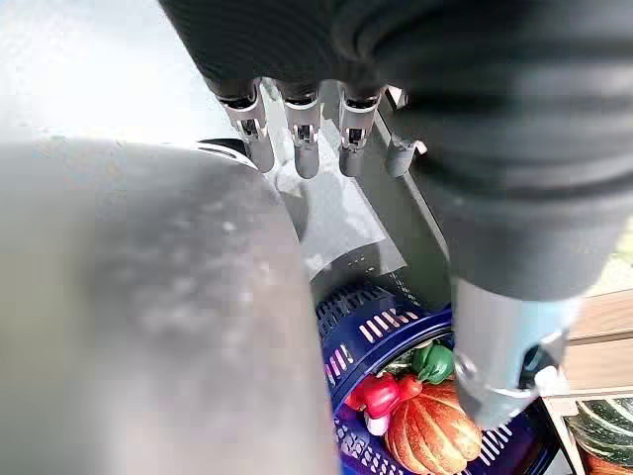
Looking through the camera, the surface at (62, 326) is about seventy-two millimetres away.
The nearer to the camera, of the surface at (221, 68) and the surface at (574, 102), is the surface at (574, 102).
Going straight from the surface at (62, 326) to the surface at (143, 72) covers one hundred four millimetres.
The camera sees the surface at (216, 409) at a depth of seventy-five millimetres.
Weighing the surface at (301, 126) against the surface at (19, 300) for camera distance, the nearer is the surface at (19, 300).
